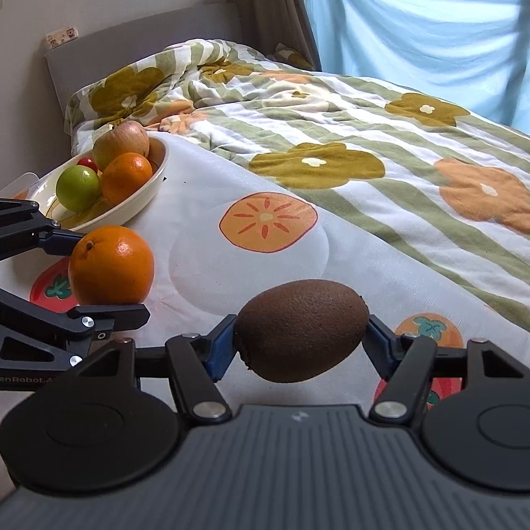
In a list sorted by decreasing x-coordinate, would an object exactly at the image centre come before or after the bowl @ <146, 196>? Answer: before
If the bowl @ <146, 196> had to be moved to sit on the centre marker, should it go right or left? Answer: right
